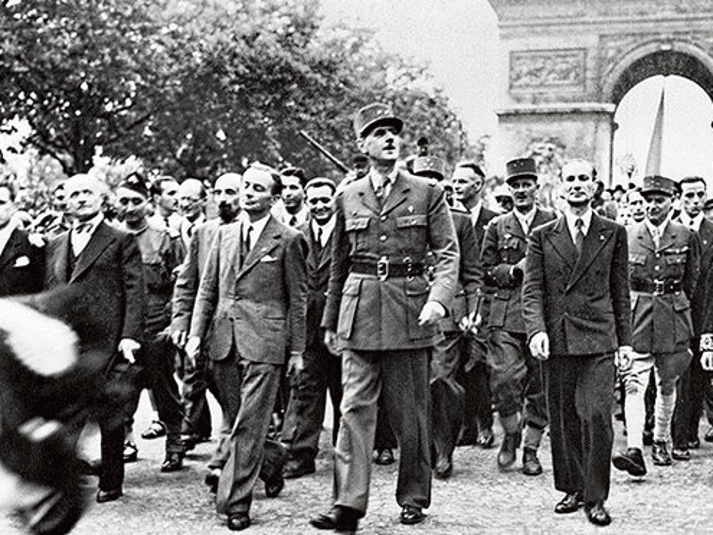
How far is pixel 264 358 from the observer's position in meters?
7.62

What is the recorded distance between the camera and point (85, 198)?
8.07m

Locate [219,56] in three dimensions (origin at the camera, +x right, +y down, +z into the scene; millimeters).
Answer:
(-3420, -5258, 31537)

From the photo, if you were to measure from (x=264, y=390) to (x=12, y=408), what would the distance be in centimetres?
585

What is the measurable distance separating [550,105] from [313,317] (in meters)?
27.4

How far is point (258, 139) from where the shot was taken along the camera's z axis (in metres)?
31.6

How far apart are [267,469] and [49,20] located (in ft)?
64.3

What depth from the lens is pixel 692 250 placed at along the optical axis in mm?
10518

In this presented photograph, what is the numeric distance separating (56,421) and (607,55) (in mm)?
36100

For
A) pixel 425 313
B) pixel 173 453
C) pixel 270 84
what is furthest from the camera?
pixel 270 84

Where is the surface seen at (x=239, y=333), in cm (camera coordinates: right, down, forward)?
(-71, 41, 771)

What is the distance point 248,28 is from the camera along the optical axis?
32.2 m

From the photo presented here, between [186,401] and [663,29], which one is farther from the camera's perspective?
[663,29]

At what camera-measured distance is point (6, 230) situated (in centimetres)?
812

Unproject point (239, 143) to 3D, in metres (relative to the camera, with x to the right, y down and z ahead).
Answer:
(-2.92, -3.10, 31.60)

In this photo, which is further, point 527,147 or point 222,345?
point 527,147

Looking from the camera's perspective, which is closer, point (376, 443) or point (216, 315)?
point (216, 315)

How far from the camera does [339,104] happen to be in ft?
113

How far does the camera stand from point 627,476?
936 cm

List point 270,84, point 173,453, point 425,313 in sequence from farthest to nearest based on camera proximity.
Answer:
1. point 270,84
2. point 173,453
3. point 425,313

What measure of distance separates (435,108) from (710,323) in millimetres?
37611

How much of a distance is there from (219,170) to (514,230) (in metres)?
23.0

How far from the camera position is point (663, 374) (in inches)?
401
